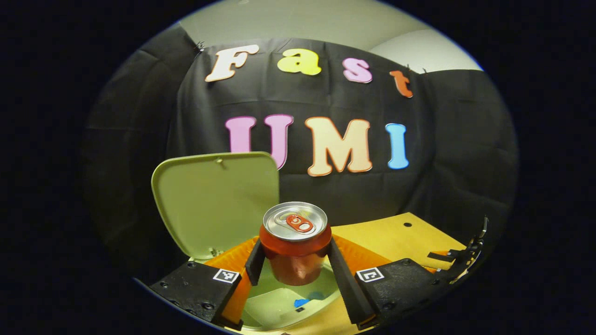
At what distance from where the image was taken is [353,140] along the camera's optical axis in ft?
2.157

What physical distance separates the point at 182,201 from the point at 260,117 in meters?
0.526

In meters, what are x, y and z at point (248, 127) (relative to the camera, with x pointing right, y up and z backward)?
(-0.205, 0.211, -0.588)

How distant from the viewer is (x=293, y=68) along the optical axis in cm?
57.8

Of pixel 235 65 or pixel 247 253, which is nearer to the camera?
pixel 247 253

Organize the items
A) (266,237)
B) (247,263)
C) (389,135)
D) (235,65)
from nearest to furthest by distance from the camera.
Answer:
(247,263) < (266,237) < (235,65) < (389,135)

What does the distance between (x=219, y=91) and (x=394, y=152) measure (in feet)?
3.173

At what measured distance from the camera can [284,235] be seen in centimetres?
9.2

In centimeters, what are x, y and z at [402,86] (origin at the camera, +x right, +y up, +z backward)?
(70.4, 64.4, -64.6)

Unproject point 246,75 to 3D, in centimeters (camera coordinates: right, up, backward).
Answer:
(-23.9, 52.0, -54.5)

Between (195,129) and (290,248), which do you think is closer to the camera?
(290,248)

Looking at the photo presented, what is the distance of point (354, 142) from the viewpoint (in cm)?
65.9

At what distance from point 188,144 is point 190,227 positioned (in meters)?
0.577

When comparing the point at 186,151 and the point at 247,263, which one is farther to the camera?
the point at 186,151

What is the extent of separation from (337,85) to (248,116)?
0.470 m

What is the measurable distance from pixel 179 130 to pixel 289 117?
0.543 meters

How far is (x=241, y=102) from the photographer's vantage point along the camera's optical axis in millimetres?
566

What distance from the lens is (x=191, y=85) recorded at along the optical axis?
50.4 cm

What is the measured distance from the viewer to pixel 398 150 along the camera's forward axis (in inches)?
27.13

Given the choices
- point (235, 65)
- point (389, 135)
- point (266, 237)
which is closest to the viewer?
point (266, 237)

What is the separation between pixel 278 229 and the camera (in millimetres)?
98

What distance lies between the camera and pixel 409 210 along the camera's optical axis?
741 mm

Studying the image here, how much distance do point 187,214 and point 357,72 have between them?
98.5cm
